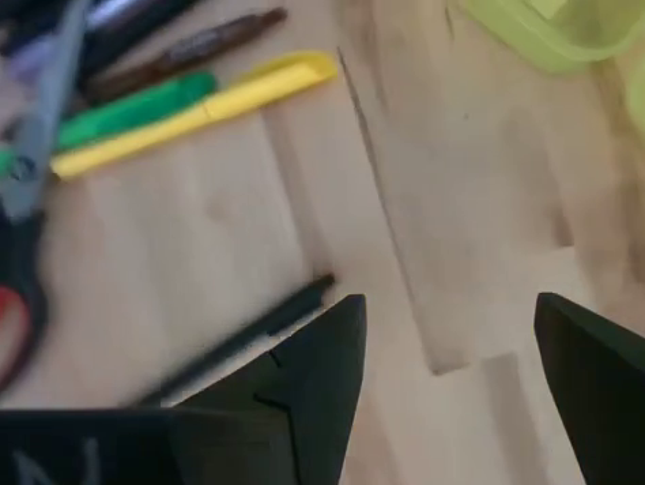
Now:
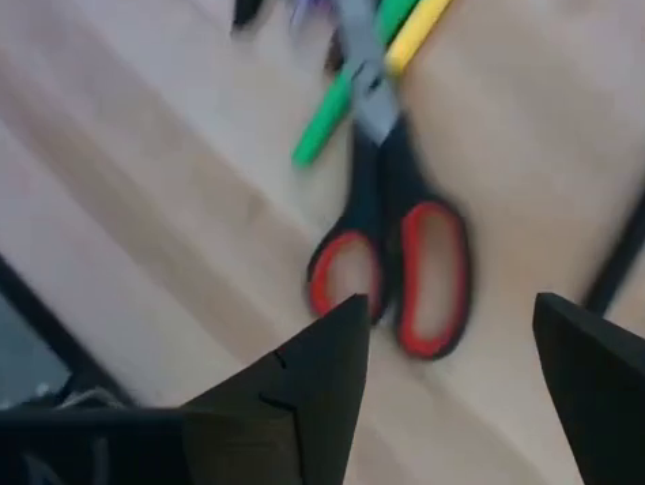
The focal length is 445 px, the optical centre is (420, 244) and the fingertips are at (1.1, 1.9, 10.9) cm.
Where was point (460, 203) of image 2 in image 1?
[53, 305]
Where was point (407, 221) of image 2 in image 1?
out of view
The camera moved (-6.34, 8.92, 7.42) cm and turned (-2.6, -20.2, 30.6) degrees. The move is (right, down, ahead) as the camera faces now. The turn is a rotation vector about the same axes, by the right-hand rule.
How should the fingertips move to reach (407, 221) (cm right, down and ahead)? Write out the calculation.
Same point in image 1: out of view, so can't triangulate
Depth ≈ 17.8 cm
Right of the camera = (x - centre x) × depth / focal length = (407 - 420) × 17.8 / 445 = -0.5 cm
Down from the camera = (y - centre y) × depth / focal length = (221 - 244) × 17.8 / 445 = -0.9 cm
From the fingertips = (right, down, depth) - fingertips = (-0.5, -0.9, 17.8) - (1.1, 1.9, 10.9) = (-1.6, -2.8, 6.9) cm
Would closing now pinch that exact spot? no
